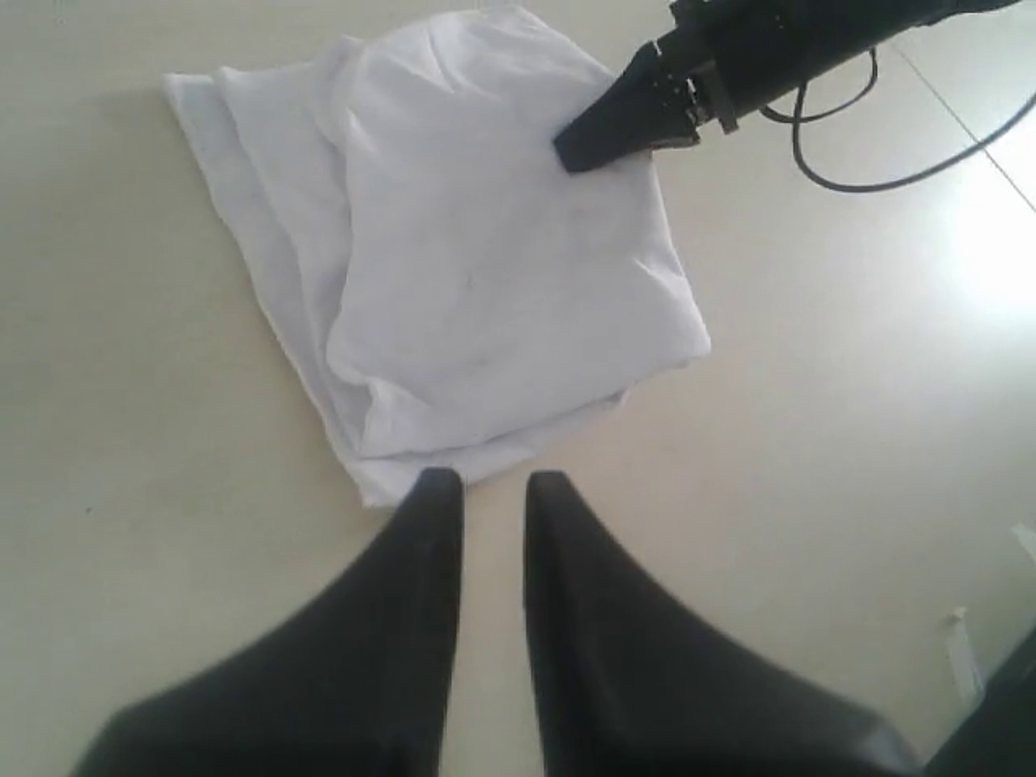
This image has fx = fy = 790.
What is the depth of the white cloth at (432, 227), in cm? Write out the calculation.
Physical span ≈ 18.9 cm
Endpoints: (262, 307), (561, 167)
Apparent span = sqrt((561 - 262)^2 + (307 - 167)^2) = 330 px
Distance = focal length * physical span / apparent span = 790 * 18.9 / 330 = 45.2 cm
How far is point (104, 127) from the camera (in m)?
0.481
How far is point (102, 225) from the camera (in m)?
0.450
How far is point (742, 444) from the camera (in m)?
0.529
